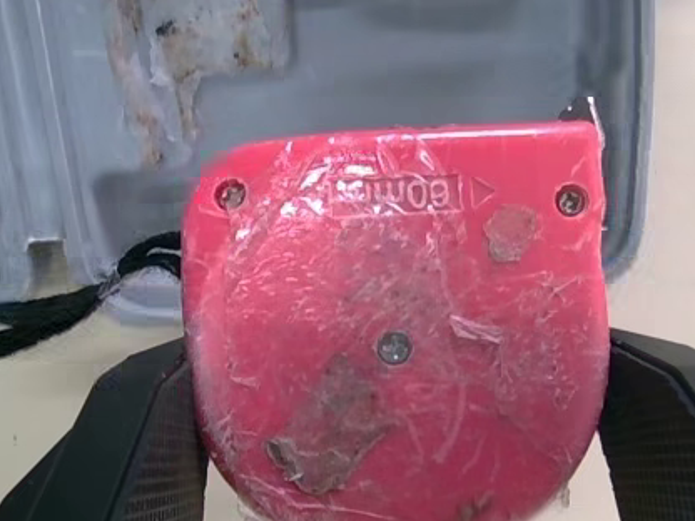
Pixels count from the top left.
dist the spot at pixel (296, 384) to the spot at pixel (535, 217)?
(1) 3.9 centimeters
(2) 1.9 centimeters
(1)

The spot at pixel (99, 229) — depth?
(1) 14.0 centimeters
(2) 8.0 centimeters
(1)

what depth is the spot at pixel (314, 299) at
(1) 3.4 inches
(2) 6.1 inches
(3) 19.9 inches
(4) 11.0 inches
(1)

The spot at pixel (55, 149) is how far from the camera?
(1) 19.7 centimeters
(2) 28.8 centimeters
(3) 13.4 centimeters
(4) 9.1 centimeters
(3)

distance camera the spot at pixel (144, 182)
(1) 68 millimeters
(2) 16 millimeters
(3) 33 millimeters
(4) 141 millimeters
(4)

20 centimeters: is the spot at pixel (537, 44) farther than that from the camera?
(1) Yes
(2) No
(2)

